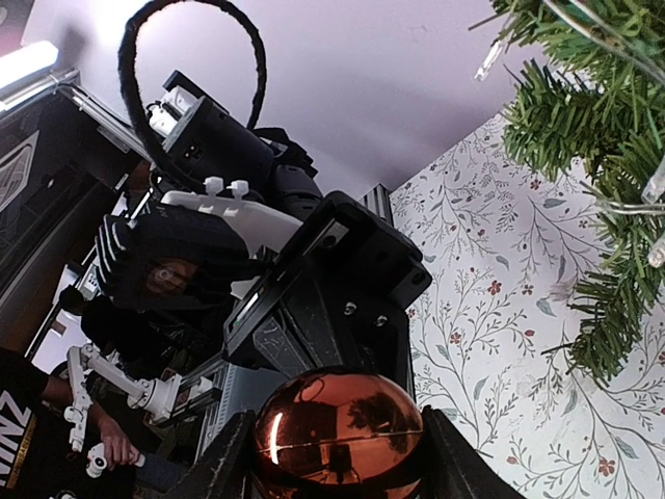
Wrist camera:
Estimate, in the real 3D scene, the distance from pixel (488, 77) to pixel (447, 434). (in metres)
My estimate is 0.713 metres.
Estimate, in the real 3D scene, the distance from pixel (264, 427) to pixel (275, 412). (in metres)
My estimate is 0.005 metres.
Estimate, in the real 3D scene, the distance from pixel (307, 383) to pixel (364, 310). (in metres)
My estimate is 0.078 metres.
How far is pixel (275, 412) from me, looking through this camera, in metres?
0.077 metres from the camera.
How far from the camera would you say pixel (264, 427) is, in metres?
It's roughly 0.076 metres from the lens.
